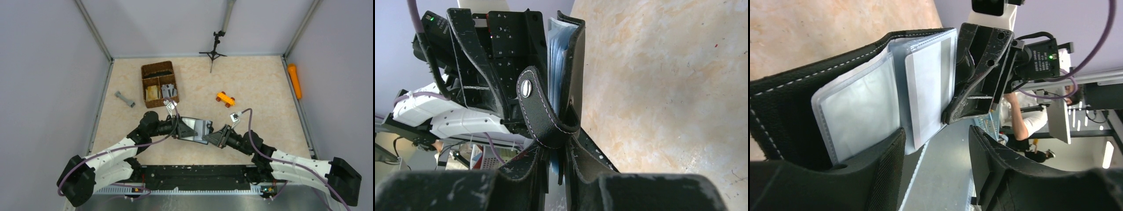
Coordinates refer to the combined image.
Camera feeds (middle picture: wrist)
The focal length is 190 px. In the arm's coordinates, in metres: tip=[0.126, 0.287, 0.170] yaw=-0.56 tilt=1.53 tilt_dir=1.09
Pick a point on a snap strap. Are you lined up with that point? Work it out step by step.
Snap strap: pixel (526, 88)
Where the gripper would land, going straight down: (688, 161)
Error right in the image ≈ 0.035 m, after correcting for the viewing angle (in raw pixels, the point is left of the landing spot)
Error up in the image ≈ 0.005 m
Image right, in the arm's axes = (cos(yaw), sin(yaw)) = (cos(-0.56), sin(-0.56)) = (0.847, -0.531)
Image up, in the arm's axes = (-sin(yaw), cos(yaw)) = (0.531, 0.847)
Move = error right × image right + error up × image up = 0.035 × (0.847, -0.531) + 0.005 × (0.531, 0.847) = (0.032, -0.014) m
Goal = tip + move = (0.126, 0.287) + (0.032, -0.014) = (0.158, 0.273) m
Length of the move = √(0.032² + (-0.014)²) = 0.035 m
Lined up (within 0.02 m)? 0.035 ≥ 0.02, so no
